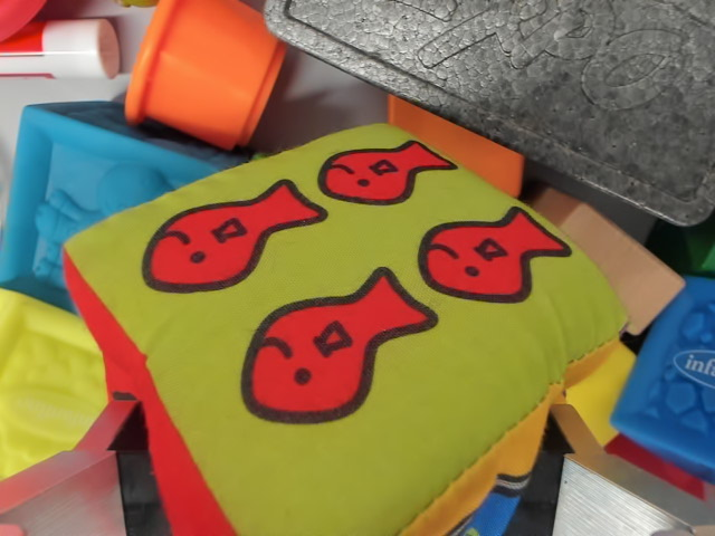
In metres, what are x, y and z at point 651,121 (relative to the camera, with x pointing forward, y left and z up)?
(0.140, -0.071, 0.037)

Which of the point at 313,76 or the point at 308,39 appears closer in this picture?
the point at 308,39

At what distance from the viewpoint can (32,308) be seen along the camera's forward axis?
15.3cm

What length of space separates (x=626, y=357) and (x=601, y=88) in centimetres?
8.4

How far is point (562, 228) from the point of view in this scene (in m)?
0.166

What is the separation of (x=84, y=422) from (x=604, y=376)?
159mm

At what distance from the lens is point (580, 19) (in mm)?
135

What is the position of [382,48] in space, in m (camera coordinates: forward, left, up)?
(0.143, -0.004, 0.056)

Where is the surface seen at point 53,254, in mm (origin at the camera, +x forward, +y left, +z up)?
(161, 88, 4)

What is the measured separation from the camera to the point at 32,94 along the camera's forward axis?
0.200 m

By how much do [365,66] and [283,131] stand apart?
0.208 ft

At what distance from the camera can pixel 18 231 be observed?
158mm

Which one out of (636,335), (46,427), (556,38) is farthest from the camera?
(636,335)

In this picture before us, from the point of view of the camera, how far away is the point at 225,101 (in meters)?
0.163

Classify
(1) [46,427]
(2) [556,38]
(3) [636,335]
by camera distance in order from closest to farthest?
1. (2) [556,38]
2. (1) [46,427]
3. (3) [636,335]

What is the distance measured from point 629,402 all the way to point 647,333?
0.082 ft

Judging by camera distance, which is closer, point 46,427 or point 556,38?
point 556,38

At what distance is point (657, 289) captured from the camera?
0.171m

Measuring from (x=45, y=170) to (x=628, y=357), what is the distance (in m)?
0.179

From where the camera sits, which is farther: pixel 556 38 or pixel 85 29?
pixel 85 29

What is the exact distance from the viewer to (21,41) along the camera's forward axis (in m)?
0.181

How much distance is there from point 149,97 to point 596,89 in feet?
0.388

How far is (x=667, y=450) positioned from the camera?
0.163 meters
